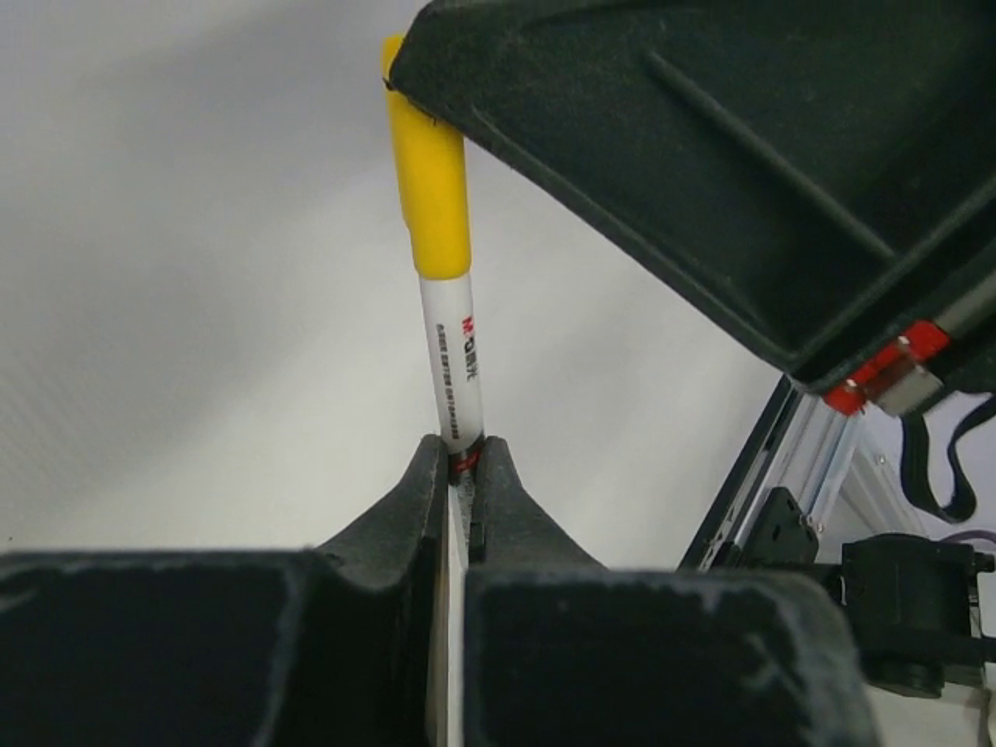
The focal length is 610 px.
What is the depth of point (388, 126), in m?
0.357
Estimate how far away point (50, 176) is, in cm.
24.8
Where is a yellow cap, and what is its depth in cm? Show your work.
Pixel: (427, 143)
Opposite edges: (398, 187), (465, 178)
Apparent size = sqrt((465 - 398)^2 + (187 - 178)^2) = 68 px
Actual size: about 1.1 cm
Depth = focal length * actual size / apparent size = 610 * 1.1 / 68 = 9.9 cm
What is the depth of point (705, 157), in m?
0.091
